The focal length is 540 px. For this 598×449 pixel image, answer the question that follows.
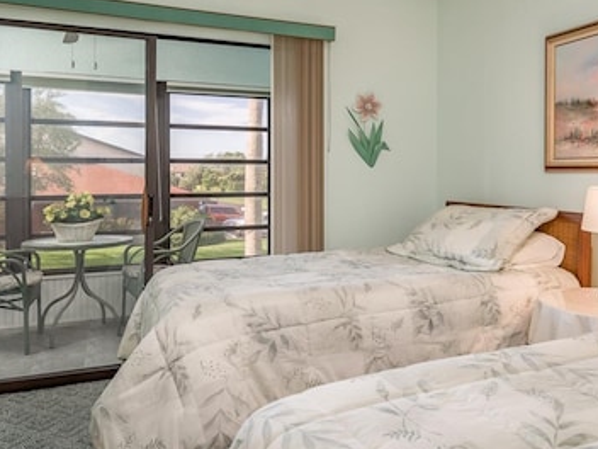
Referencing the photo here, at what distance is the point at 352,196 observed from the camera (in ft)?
12.0

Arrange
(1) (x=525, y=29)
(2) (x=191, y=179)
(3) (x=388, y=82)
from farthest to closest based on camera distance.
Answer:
(2) (x=191, y=179)
(3) (x=388, y=82)
(1) (x=525, y=29)

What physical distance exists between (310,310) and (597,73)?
5.99 ft

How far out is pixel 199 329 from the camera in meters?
1.96

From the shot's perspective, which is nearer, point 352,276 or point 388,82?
point 352,276

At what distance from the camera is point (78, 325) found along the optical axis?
3.21 metres

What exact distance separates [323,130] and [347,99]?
0.28 meters

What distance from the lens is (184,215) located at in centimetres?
485

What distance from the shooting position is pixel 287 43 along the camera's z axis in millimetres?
3358

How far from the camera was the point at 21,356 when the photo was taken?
307 cm

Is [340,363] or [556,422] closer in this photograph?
[556,422]

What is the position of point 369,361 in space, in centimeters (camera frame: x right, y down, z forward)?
(28, 53, 218)

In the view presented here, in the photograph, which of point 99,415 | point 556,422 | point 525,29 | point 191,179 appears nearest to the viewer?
point 556,422

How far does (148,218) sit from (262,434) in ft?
7.44

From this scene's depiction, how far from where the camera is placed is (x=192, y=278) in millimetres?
2477

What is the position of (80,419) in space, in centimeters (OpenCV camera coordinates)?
(-102, 90, 263)

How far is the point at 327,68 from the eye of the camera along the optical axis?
349 centimetres

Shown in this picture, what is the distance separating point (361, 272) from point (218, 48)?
2865 millimetres

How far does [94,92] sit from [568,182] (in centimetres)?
265

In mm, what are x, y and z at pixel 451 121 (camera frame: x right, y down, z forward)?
(1049, -714, 3628)

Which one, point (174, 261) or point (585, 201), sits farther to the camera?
point (174, 261)

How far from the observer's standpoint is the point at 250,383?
1.98 m

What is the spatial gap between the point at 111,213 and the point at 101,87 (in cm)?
73
